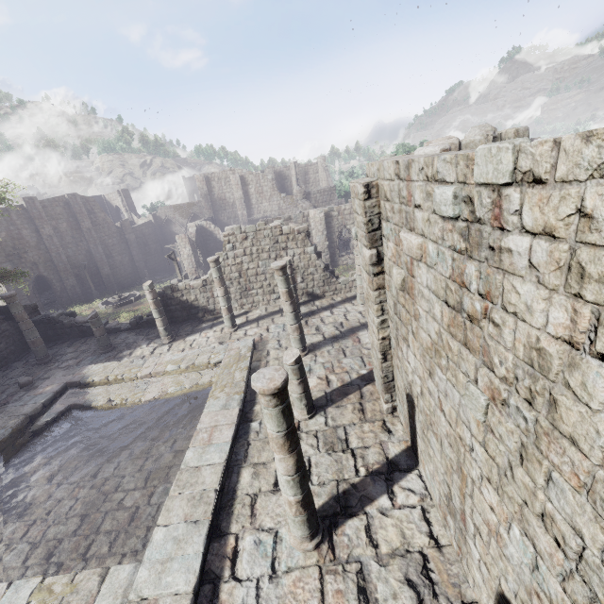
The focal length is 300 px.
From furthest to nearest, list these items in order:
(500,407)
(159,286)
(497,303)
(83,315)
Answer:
(159,286) → (83,315) → (500,407) → (497,303)

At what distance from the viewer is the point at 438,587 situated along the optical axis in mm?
5254

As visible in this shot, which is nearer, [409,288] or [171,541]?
[409,288]

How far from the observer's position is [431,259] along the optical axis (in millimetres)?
4648

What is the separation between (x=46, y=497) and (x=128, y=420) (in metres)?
2.96

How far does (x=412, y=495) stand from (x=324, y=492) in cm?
199

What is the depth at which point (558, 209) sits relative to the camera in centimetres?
234

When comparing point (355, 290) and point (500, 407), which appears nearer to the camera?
point (500, 407)

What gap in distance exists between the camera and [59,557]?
22.6 feet

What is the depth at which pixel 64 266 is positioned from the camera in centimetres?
3503

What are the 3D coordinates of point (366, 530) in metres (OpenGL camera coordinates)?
(1.33, -4.72, -6.23)

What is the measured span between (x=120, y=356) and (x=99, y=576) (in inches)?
443

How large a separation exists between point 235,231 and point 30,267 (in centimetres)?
3019

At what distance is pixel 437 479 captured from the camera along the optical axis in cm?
602

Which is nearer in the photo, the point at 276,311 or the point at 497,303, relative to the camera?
the point at 497,303

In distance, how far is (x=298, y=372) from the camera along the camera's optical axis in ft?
28.5

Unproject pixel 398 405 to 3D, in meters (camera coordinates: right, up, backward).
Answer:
(2.76, -2.95, -8.62)

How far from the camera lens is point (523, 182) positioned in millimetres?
2648

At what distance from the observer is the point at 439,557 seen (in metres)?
5.66

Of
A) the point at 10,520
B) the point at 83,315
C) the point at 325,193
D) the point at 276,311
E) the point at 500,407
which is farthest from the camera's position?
the point at 325,193

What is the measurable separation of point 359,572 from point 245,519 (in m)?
2.60

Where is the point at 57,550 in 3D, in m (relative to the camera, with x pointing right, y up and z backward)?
(-5.72, -5.81, -7.05)

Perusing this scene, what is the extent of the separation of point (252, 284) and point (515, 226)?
1577 cm
